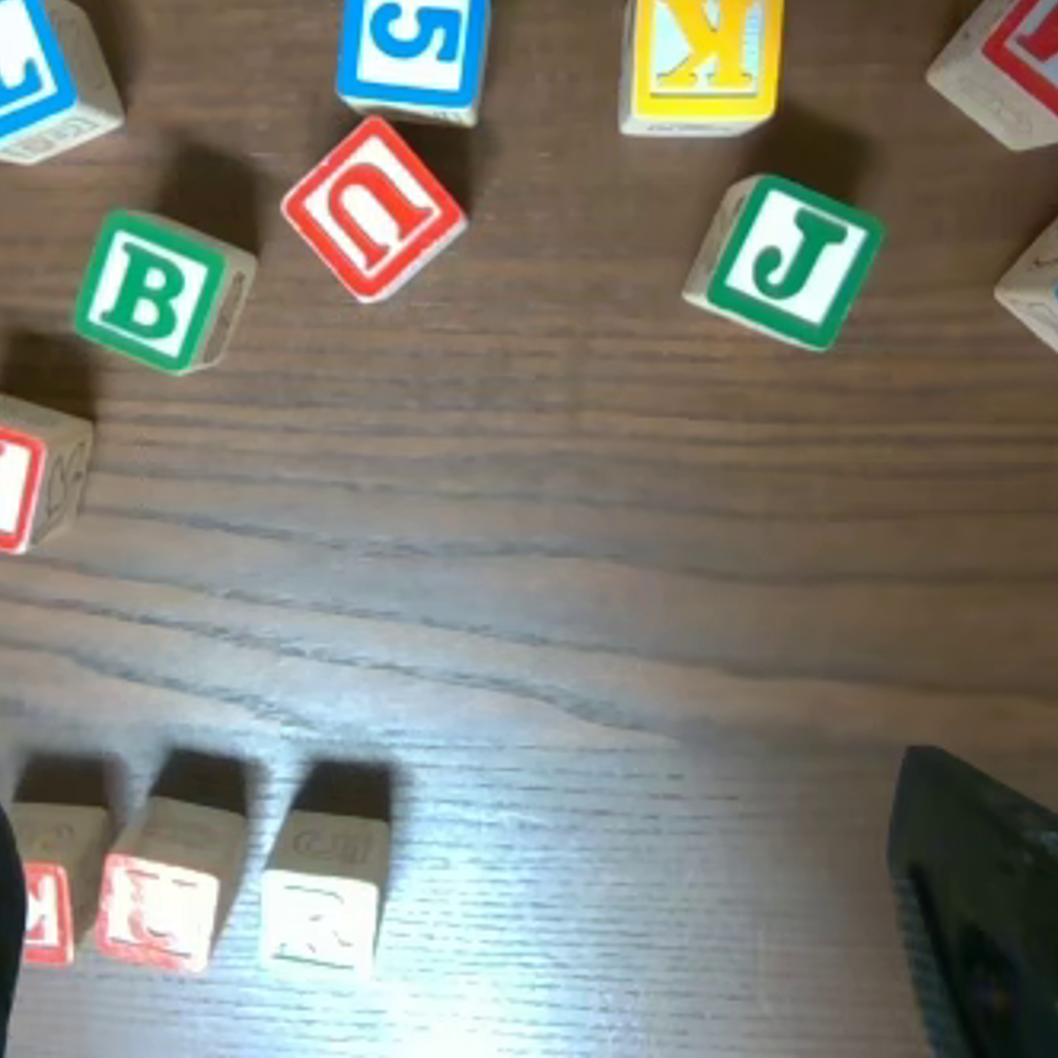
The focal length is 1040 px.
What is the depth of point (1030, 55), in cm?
21.0
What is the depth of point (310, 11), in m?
0.249
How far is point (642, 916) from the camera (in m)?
0.288
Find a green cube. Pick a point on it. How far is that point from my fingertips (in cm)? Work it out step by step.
Where the fingertips would meet: at (421, 859), depth: about 9.5 cm
Green cube: at (791, 246), depth: about 22.1 cm
Forward = object depth - fingertip depth = 22.1 - 9.5 = 12.6 cm
Right of the fingertips: about 7.9 cm
Down from the fingertips: about -8.5 cm
Distance = sqrt(forward^2 + right^2 + down^2) = sqrt(12.6^2 + 7.9^2 + (-8.5)^2) = 17.1 cm
